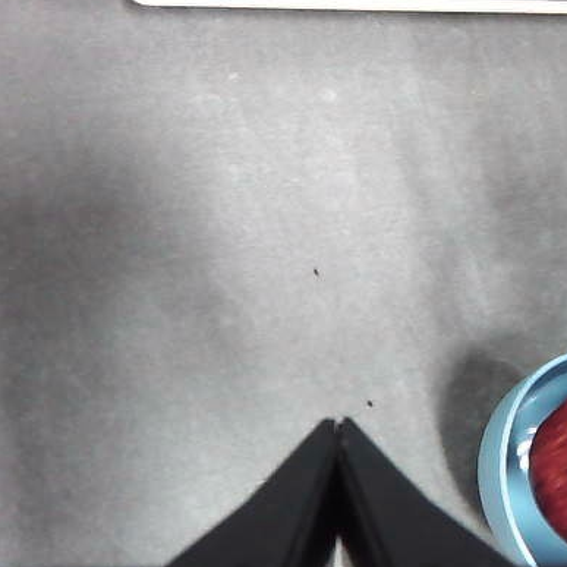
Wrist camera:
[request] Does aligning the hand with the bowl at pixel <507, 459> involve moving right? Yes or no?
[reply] yes
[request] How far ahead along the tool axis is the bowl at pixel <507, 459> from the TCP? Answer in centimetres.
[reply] approximately 17.5 centimetres
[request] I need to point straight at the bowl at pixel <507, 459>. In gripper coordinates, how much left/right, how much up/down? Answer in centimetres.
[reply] 8.3 centimetres right and 11.5 centimetres down
